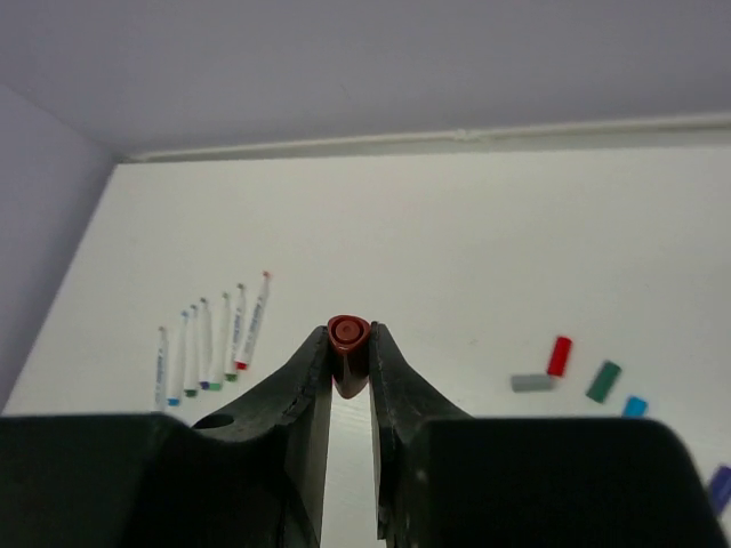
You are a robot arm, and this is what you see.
<question>Check whether the spot at (119, 505) lies at a greater depth than the maroon pen cap at (348, 333). Reply YES or NO.</question>
<answer>NO</answer>
<question>Check whether the spot at (424, 96) lies at a greater depth than the spot at (295, 206). Reply YES or NO.</question>
<answer>NO</answer>
<question>Check whether the spot at (54, 23) lies at a greater depth than the spot at (256, 177). Reply YES or NO.</question>
<answer>NO</answer>
<question>Check whether the spot at (491, 308) lies at a greater depth than the spot at (279, 190). Reply YES or NO.</question>
<answer>NO</answer>
<question>In three-dimensional space, how far apart are the maroon pen cap at (348, 333) and the spot at (491, 308) (cm)?</question>
<answer>29.0 cm</answer>
<question>The spot at (54, 23) and the spot at (256, 177): distance (cm)?</question>
<answer>25.6 cm</answer>
<question>What distance is there between the spot at (424, 96) and the spot at (279, 190) (cm)?</question>
<answer>22.4 cm</answer>
<question>What's the distance between the spot at (295, 206) and the spot at (119, 505) (cm)?</question>
<answer>52.9 cm</answer>
